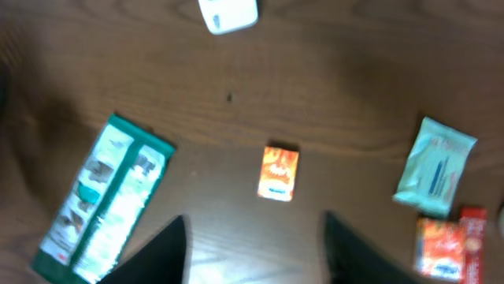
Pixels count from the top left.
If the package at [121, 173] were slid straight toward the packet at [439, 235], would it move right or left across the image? Right.
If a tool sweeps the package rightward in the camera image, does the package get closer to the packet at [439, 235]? Yes.
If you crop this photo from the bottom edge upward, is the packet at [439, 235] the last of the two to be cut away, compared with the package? No.
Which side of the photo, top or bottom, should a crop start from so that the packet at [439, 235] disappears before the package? Bottom.
